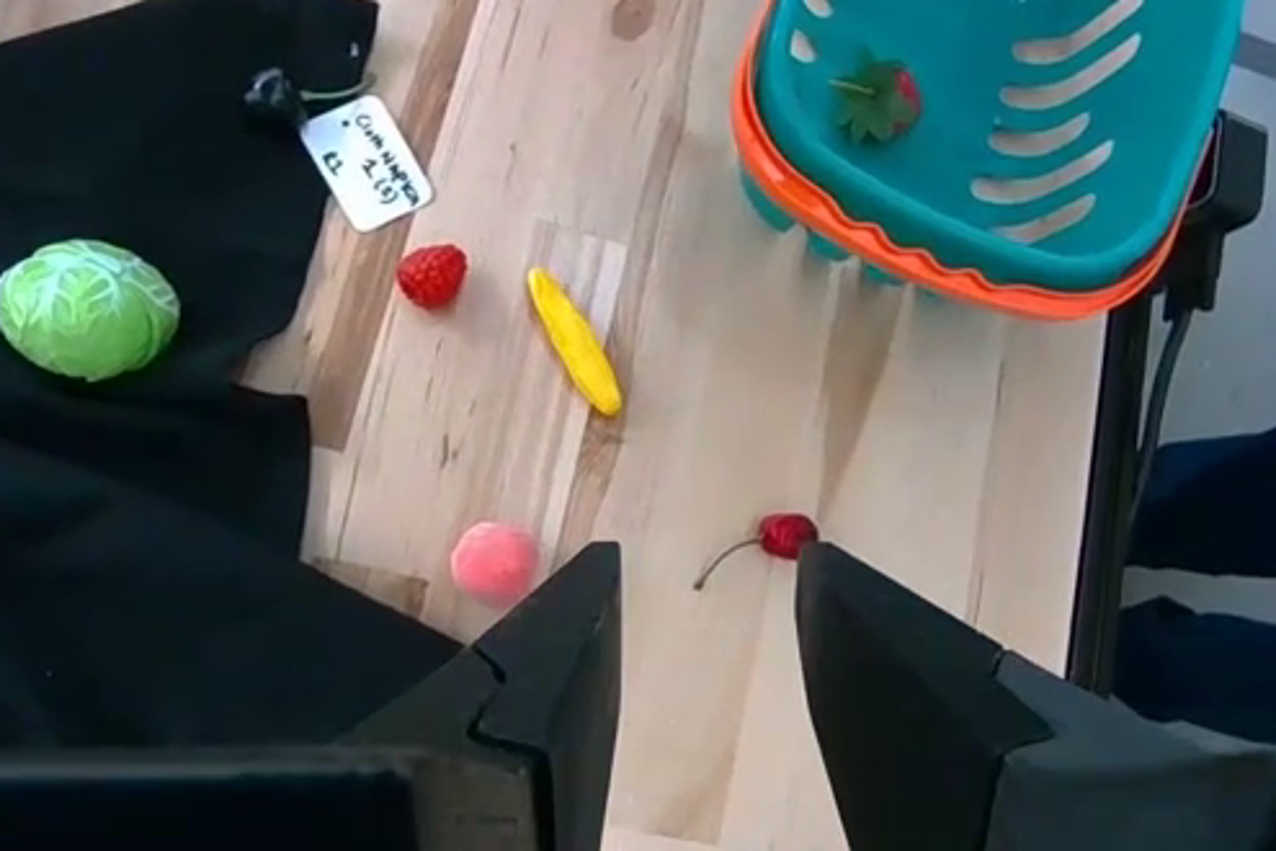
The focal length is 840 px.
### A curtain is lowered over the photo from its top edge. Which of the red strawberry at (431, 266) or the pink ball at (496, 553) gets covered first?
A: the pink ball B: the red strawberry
B: the red strawberry

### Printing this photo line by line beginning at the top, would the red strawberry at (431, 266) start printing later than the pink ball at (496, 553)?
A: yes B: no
B: no

